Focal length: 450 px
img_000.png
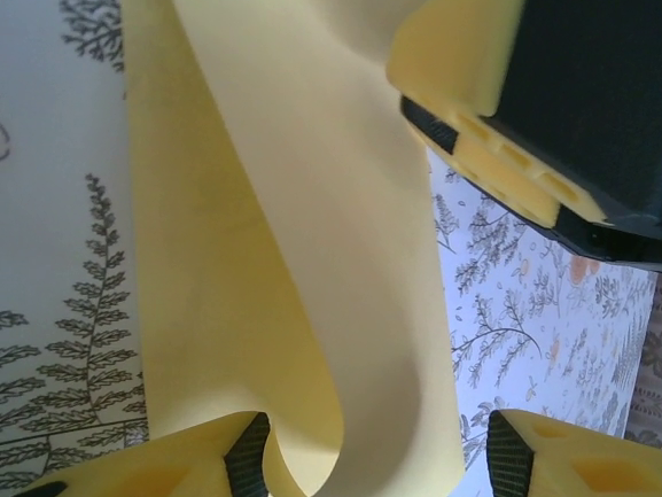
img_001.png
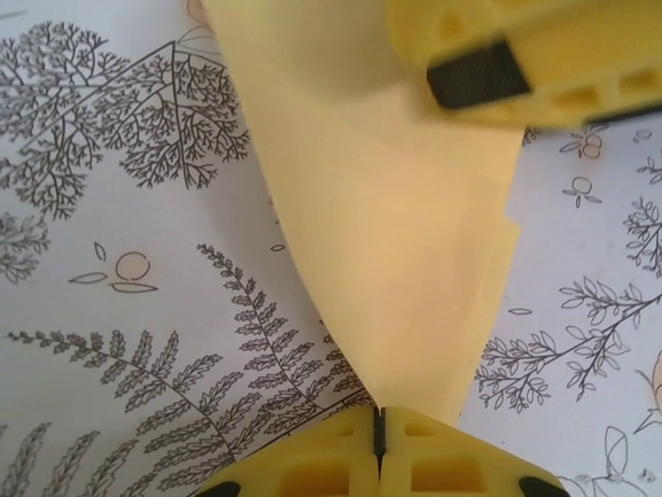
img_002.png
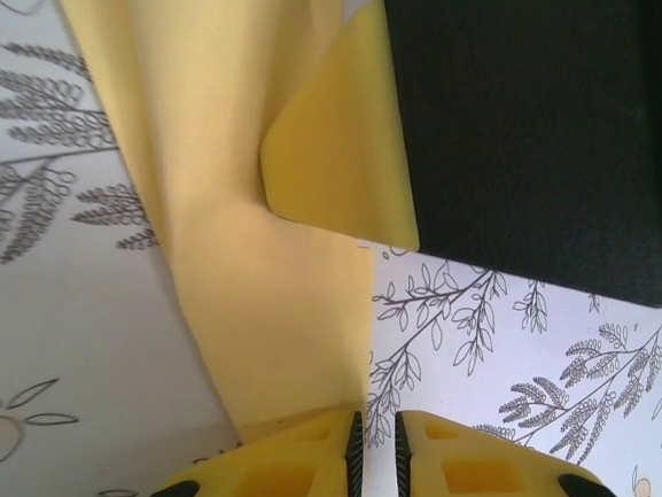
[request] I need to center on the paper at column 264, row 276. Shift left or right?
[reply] left
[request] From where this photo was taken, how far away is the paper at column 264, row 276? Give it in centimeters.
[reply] 9.0 cm
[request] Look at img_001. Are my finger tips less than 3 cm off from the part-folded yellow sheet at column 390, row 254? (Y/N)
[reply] N
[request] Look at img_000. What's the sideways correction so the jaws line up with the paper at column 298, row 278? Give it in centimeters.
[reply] left 2.1 cm
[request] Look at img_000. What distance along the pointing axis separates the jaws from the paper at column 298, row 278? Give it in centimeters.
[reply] 3.6 cm
